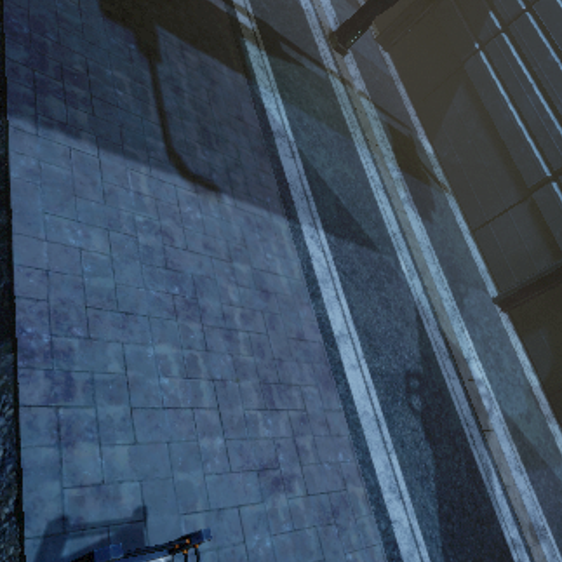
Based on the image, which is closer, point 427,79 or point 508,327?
point 508,327

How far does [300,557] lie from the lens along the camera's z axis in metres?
6.95

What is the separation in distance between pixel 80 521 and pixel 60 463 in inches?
23.4

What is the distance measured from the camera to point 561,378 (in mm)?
15651

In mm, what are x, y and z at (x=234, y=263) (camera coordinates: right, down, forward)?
(-710, -261, 9113)

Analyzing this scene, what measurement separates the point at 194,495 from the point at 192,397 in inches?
48.1

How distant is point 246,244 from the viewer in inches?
378

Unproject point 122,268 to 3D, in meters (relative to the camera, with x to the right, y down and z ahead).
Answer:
(-2.02, -0.14, 7.51)

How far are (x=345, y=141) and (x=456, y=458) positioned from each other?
338 inches

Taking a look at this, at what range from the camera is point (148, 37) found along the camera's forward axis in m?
10.9

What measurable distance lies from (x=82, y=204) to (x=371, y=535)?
20.2ft

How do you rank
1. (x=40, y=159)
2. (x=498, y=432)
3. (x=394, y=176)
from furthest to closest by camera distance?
(x=394, y=176) > (x=498, y=432) > (x=40, y=159)

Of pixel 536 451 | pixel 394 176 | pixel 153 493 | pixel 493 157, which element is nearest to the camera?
pixel 153 493

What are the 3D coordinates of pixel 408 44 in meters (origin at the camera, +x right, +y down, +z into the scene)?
(5.20, -9.46, 22.39)

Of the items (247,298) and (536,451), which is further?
(536,451)

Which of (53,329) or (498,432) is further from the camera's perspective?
(498,432)

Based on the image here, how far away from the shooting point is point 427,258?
1487 cm

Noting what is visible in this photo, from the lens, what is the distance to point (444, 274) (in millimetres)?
15124

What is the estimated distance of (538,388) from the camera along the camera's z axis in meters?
15.7

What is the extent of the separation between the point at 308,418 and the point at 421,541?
2.84 metres

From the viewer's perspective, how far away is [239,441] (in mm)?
7287

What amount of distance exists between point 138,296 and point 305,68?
1045 centimetres

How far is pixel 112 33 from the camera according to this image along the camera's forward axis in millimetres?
10106
